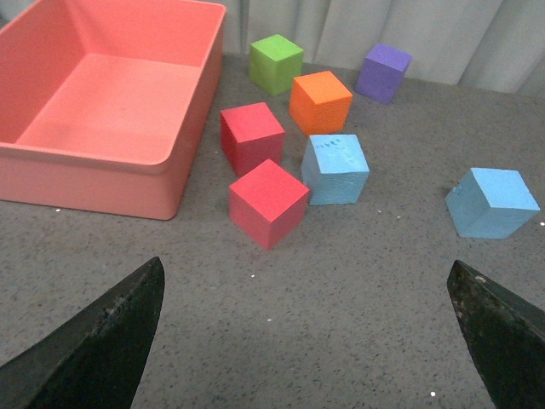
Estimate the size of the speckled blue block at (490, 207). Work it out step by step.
True size ≈ 9.3 cm
Edge pixels: (469, 170), (508, 236)
Size in the image = √((508 − 469)² + (236 − 170)²) = 77 px
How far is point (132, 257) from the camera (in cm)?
34.5
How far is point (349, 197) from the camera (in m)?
0.405
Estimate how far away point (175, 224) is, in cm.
37.4
